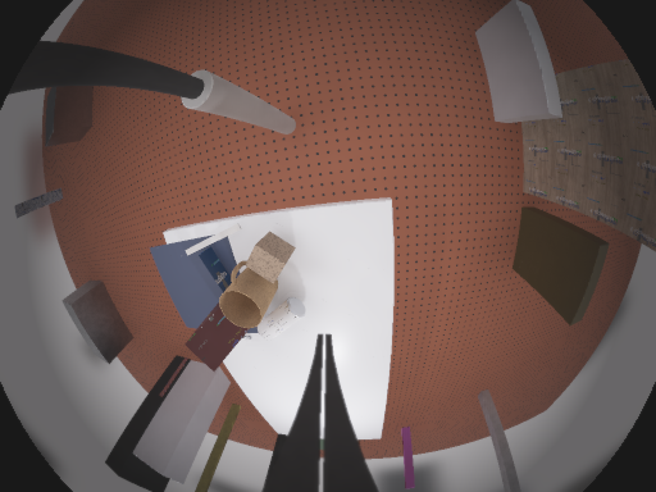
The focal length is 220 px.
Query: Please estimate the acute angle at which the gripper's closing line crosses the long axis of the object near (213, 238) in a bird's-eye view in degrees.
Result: About 24 deg.
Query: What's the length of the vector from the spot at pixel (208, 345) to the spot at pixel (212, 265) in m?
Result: About 0.18m.
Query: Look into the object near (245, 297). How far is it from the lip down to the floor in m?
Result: About 0.11m.
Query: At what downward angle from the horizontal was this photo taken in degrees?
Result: About 67 deg.
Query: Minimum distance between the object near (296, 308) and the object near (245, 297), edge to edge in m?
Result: About 0.02m.
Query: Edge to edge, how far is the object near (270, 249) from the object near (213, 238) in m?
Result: About 0.06m.
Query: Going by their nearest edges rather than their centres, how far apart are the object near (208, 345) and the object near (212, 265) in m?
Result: About 0.02m.
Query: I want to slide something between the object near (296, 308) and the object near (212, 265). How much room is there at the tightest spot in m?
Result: About 0.11m.
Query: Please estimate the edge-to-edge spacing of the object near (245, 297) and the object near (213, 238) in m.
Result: About 0.06m.
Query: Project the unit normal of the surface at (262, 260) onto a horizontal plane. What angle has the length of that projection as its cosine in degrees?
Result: About 90 deg.
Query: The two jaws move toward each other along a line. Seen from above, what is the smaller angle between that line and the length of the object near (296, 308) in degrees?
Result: About 47 deg.
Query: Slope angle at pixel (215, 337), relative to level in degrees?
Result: About 67 deg.
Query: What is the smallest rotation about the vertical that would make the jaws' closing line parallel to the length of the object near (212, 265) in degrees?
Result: About 61 deg.
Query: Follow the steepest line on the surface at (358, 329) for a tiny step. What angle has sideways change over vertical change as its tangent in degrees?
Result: About 90 deg.
